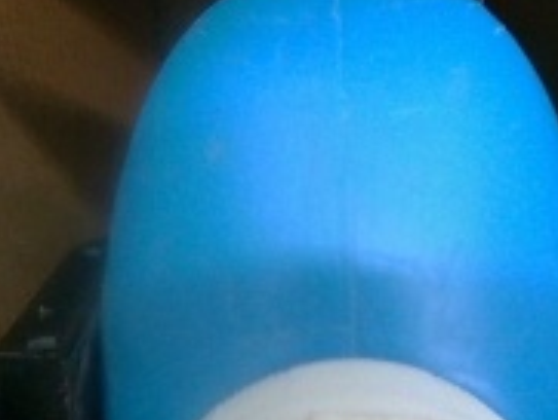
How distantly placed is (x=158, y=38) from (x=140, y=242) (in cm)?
14.7

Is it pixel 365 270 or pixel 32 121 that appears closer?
pixel 365 270

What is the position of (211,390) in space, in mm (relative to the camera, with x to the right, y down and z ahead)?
(-7, 20, 72)

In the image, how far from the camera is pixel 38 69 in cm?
12.1

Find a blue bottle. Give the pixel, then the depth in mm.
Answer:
(346, 239), 70 mm

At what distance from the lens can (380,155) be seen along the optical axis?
72 mm

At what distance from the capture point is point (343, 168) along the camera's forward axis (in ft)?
0.236

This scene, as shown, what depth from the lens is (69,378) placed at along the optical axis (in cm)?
7.0

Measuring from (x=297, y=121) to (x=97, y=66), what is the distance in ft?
0.305

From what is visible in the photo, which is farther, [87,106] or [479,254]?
[87,106]

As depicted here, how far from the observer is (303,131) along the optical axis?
7.3 cm

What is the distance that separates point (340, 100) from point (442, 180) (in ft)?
0.046

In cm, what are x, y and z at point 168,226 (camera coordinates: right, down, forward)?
(-1.3, 0.2, 7.6)

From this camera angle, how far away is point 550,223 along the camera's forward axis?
0.075 m

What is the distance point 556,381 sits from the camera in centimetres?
7.3

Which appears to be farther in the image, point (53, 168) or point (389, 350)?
point (53, 168)

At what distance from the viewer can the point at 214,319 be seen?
0.238 feet
